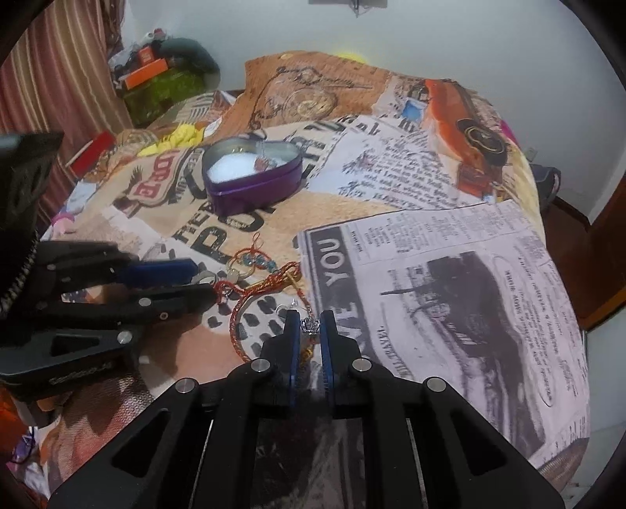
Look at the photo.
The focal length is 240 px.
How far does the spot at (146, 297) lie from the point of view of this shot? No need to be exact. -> 11 cm
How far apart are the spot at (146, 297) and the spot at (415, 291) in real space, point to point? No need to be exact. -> 16 cm
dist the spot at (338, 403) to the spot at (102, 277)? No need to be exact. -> 15 cm
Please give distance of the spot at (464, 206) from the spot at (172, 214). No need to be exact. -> 31 cm
